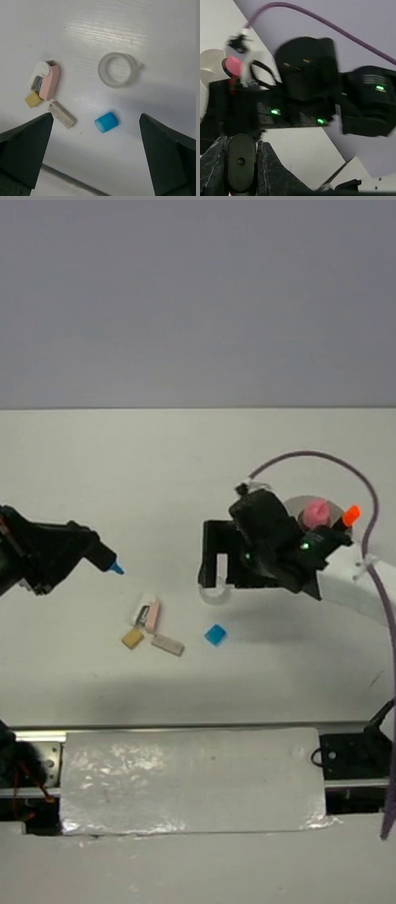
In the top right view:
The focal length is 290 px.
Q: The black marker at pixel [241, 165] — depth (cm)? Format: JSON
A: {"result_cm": 11.3}
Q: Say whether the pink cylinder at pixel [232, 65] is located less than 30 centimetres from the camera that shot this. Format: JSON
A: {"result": false}
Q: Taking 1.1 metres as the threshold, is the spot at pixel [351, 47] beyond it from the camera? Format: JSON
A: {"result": false}
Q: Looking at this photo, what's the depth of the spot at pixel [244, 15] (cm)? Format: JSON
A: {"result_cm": 96.1}
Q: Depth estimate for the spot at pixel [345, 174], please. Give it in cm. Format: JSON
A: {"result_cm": 83.2}
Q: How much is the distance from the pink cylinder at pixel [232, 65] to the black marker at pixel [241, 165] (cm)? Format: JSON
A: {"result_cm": 46.9}
